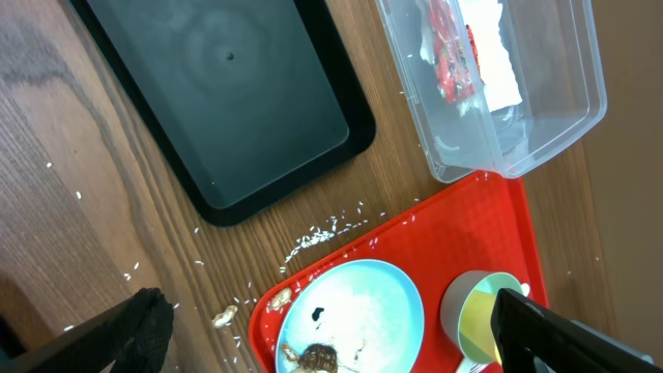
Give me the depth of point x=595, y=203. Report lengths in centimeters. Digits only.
57.1
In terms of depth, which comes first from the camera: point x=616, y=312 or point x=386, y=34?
point x=386, y=34
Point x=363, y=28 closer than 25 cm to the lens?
No
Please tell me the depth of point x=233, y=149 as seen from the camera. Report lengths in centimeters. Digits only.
32.2
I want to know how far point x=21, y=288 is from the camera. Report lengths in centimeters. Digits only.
26.7
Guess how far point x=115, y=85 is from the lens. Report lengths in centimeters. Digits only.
28.0
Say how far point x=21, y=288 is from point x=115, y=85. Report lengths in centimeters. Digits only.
18.0
